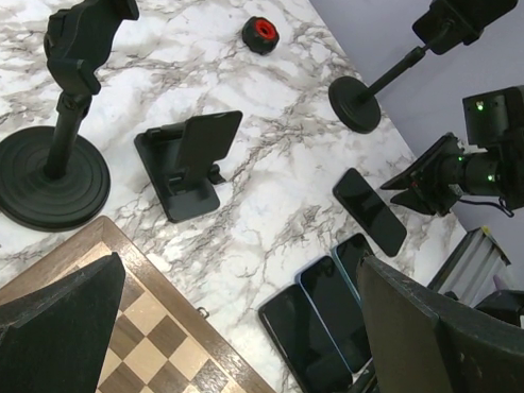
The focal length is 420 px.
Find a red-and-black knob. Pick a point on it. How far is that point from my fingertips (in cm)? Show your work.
Where the fingertips would meet: pixel (239, 266), depth ≈ 14.9 cm
Red-and-black knob: pixel (259, 33), depth ≈ 63.8 cm
Ahead = object depth - fingertip depth = 63.8 - 14.9 = 48.9 cm
Right of the fingertips ≈ 1.1 cm
Down from the fingertips ≈ -29.7 cm
Straight-line distance = sqrt(ahead^2 + right^2 + down^2) = sqrt(48.9^2 + 1.1^2 + (-29.7)^2) = 57.2 cm
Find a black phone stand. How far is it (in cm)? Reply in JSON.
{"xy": [180, 153], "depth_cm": 41.7}
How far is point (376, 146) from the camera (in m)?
0.740
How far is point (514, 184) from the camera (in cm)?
47.9
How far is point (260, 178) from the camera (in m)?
0.570
